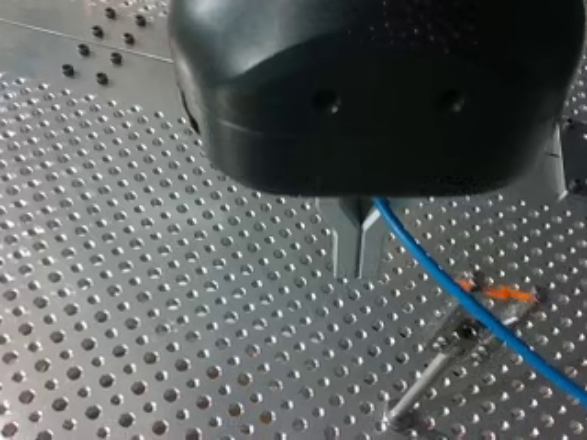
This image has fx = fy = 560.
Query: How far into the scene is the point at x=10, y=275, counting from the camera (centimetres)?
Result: Estimated at 37.8 centimetres.
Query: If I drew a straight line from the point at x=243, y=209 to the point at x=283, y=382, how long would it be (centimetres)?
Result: Roughly 14.0 centimetres.
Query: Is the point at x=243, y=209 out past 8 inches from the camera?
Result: yes
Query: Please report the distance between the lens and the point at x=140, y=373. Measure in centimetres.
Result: Roughly 34.9 centimetres from the viewpoint.
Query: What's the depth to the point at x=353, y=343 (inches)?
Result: It's roughly 14.8 inches from the lens.
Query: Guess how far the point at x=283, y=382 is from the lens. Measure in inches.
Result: Estimated at 14.0 inches.
